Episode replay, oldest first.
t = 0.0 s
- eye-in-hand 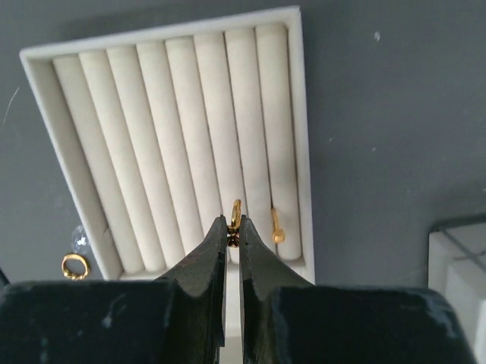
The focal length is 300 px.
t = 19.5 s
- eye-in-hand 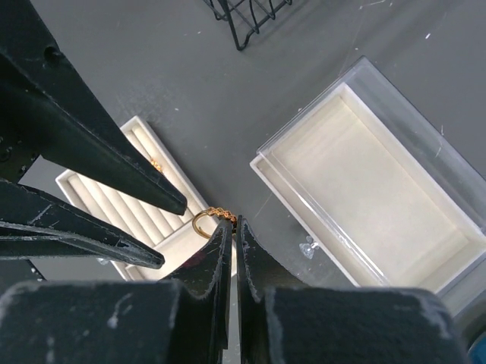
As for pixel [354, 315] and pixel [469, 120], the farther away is pixel [469, 120].
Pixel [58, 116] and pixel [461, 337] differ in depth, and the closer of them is pixel [58, 116].
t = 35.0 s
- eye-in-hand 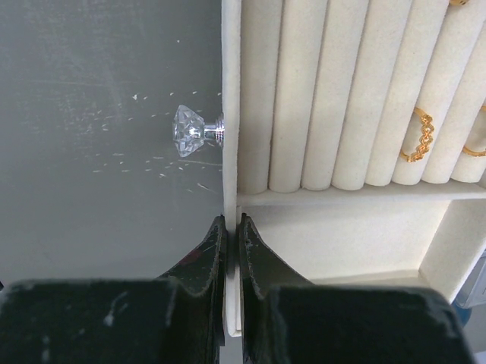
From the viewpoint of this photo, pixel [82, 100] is 0.178m away.
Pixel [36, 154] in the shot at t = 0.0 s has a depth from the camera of 0.187m.
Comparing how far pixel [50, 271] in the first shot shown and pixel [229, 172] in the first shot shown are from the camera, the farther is pixel [50, 271] in the first shot shown.
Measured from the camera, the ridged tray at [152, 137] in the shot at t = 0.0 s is 0.166m away.
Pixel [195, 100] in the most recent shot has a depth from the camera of 0.191m.
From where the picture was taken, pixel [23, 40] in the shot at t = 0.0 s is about 0.162m away.
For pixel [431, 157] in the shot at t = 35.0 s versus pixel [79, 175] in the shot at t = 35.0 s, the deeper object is pixel [79, 175] in the shot at t = 35.0 s.
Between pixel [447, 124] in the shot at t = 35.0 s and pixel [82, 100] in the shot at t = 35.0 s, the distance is 0.195m.
